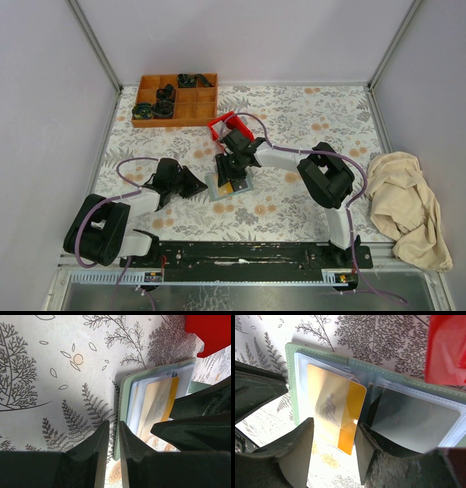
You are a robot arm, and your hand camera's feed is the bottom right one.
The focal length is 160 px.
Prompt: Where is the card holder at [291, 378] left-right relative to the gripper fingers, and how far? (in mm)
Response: left: 43 mm

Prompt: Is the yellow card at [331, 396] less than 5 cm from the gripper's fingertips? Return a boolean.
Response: true

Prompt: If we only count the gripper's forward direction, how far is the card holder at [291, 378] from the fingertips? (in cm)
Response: roughly 3.9 cm

